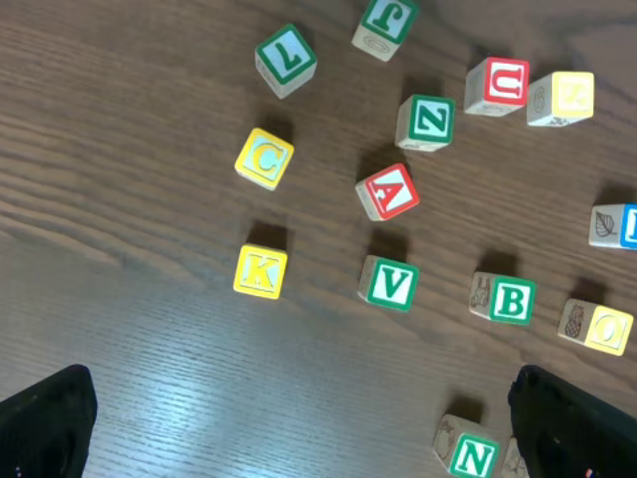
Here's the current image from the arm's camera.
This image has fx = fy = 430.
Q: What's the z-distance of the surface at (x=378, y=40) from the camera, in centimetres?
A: That's 28.8 centimetres.
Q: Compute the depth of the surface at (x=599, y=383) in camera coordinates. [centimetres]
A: Close to 33.9 centimetres.
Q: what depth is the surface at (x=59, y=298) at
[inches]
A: It's about 11.4 inches away.
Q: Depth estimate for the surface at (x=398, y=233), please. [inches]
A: 12.5 inches from the camera.
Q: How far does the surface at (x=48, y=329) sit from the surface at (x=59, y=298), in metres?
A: approx 0.023 metres
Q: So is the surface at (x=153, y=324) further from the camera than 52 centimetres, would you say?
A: nope
